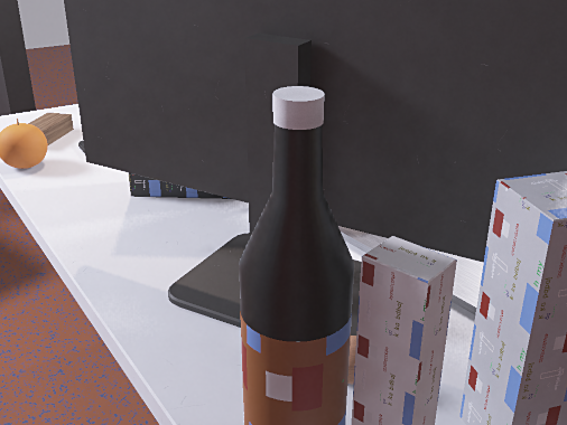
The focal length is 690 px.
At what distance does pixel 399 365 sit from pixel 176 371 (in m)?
0.271

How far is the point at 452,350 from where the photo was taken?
0.666 metres

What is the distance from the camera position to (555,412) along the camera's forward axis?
1.680ft

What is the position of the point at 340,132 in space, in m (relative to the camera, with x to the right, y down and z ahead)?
(0.053, -0.075, 0.646)

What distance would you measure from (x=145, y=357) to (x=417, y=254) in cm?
33.5

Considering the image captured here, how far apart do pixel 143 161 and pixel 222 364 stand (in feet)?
0.862

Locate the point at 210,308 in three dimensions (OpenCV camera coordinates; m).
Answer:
(-0.076, 0.099, 0.716)

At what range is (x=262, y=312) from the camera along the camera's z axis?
43.5cm

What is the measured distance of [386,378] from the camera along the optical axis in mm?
452

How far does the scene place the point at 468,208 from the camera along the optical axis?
611 mm

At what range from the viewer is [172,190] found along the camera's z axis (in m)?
0.972

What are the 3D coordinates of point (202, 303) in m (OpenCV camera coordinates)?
(-0.085, 0.096, 0.723)

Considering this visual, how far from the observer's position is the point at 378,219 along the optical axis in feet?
2.174

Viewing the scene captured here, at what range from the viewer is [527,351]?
0.474 metres

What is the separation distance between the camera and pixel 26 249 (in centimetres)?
242.1
